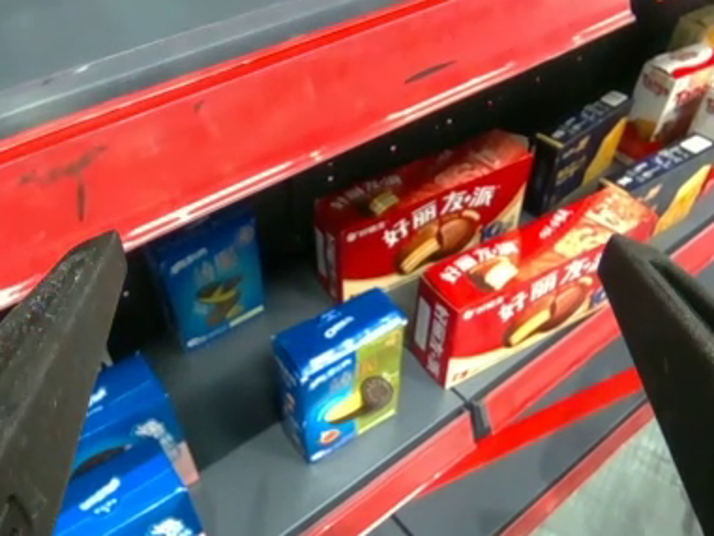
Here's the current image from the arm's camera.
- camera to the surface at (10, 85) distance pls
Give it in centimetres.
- The camera is 17.3cm from the surface at (10, 85).
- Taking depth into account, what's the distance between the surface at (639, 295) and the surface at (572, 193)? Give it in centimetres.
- About 69.0cm, straight-line.
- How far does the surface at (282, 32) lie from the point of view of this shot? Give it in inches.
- Estimated at 8.0in.
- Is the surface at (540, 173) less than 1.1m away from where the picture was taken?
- Yes.
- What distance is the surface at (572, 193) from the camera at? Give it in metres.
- It's about 0.769m away.
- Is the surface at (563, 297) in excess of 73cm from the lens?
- No.
